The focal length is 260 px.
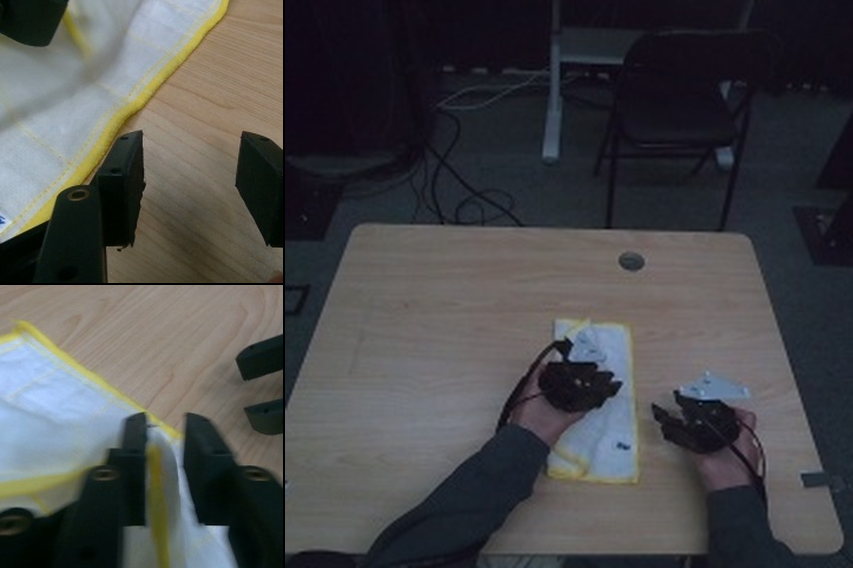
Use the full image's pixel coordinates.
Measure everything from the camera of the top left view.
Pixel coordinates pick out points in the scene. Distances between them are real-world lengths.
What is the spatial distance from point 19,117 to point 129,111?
2.36 inches

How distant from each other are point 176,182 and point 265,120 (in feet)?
0.20

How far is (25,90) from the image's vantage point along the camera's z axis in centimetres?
15.6

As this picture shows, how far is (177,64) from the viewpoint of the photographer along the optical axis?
0.16 meters

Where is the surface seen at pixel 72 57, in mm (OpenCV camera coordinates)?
(-44, -54, 169)

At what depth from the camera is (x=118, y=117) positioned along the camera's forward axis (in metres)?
0.14

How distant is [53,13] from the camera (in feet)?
0.42

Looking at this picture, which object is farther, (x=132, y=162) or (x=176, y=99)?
(x=176, y=99)

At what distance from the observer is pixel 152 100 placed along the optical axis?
14.7 cm

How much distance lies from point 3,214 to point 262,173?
0.353 feet

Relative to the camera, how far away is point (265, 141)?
8.5 centimetres

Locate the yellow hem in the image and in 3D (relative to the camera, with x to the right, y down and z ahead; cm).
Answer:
(152, 89), at (0.7, -3.1, 15.0)

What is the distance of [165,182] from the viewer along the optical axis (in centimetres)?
12.1

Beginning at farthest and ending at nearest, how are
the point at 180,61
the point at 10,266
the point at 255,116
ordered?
the point at 180,61
the point at 255,116
the point at 10,266

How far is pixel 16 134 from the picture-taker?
141 mm

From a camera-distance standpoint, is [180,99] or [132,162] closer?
[132,162]

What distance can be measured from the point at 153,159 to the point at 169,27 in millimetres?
103

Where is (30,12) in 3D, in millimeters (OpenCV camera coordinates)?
(-52, -61, 126)
